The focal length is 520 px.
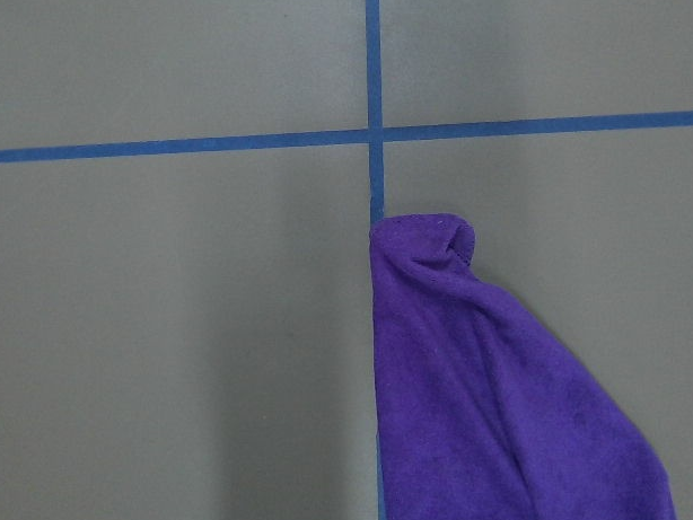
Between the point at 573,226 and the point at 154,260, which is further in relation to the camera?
the point at 154,260

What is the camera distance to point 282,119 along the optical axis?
0.378m

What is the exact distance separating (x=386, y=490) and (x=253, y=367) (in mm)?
123

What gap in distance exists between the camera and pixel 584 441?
13.42 inches

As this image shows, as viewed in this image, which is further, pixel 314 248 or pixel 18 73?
pixel 18 73

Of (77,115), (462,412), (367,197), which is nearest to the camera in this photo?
(462,412)

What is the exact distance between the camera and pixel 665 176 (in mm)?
351

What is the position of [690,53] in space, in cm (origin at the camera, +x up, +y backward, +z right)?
(14.2, -35.3, 23.5)

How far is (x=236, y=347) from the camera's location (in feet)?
1.224

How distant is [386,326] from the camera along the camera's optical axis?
355mm

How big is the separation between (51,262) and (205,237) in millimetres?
120

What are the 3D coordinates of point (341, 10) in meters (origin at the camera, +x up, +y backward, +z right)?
(0.182, -0.379, -0.004)

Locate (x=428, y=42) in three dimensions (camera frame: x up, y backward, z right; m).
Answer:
(0.156, -0.371, 0.058)

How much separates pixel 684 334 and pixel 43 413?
453mm

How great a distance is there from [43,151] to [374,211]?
10.04 inches

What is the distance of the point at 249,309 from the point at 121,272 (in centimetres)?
10.0

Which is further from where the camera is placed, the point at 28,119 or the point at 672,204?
the point at 28,119

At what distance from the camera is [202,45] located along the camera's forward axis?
15.26 inches

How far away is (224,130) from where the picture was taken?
0.382 metres

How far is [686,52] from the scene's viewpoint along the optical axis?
0.353 metres

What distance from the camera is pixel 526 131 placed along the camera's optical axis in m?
0.362

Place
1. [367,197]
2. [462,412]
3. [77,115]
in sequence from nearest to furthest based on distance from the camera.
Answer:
[462,412] < [367,197] < [77,115]

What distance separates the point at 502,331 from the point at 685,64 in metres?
0.222
